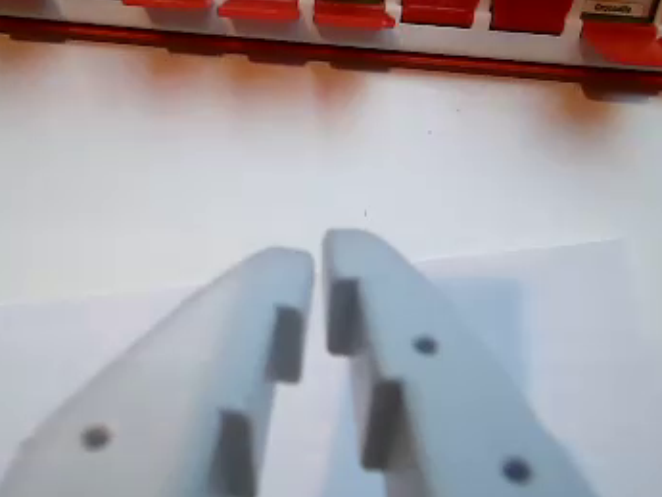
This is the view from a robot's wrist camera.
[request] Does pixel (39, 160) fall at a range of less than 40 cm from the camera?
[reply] yes
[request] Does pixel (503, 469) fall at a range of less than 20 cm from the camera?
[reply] yes
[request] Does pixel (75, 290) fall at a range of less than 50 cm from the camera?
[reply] yes
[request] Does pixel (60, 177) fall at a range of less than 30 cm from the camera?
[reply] yes
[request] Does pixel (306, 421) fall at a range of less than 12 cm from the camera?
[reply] no
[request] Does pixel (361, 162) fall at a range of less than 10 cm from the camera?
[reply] no
